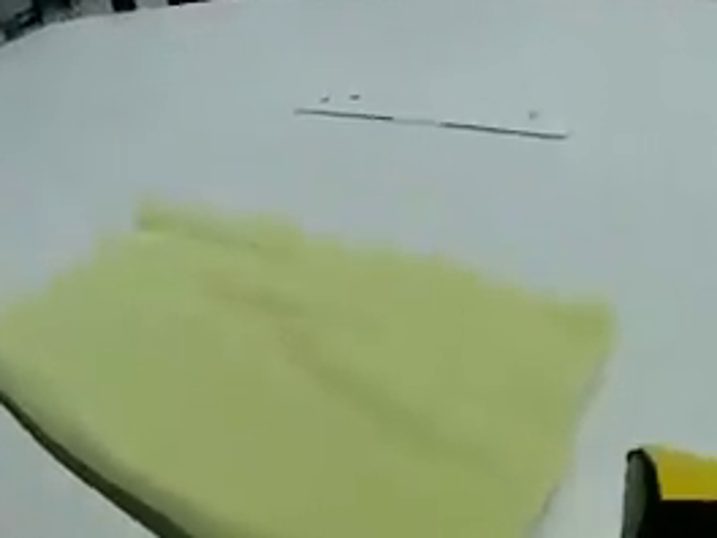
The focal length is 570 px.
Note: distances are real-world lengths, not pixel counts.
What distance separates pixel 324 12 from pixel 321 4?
73 mm

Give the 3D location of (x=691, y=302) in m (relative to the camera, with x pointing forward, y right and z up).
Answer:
(0.301, 0.197, -0.027)

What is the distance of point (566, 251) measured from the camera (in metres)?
0.36

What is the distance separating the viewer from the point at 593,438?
24.9 cm

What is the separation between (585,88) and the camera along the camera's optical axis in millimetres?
561

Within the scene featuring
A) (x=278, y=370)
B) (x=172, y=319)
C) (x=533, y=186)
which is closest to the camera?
(x=278, y=370)

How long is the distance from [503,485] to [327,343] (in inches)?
5.13

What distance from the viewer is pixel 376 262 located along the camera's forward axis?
14.82 inches

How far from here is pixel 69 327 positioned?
14.25 inches

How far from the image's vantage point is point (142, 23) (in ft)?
4.29

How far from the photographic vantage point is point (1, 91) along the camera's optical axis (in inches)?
39.98

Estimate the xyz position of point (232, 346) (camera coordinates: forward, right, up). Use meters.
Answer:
(0.332, -0.073, -0.047)

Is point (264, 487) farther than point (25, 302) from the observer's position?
No

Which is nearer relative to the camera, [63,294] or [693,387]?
[693,387]

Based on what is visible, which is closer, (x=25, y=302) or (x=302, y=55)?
(x=25, y=302)

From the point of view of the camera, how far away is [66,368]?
32.8 cm

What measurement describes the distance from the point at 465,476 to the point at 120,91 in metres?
0.80

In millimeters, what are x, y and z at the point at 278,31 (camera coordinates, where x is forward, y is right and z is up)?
(941, -137, 417)

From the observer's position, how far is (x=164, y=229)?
448mm

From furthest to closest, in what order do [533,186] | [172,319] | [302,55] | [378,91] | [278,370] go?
[302,55]
[378,91]
[533,186]
[172,319]
[278,370]

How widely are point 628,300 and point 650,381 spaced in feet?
0.20

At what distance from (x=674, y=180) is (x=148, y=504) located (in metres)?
0.42

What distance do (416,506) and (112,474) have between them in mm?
151
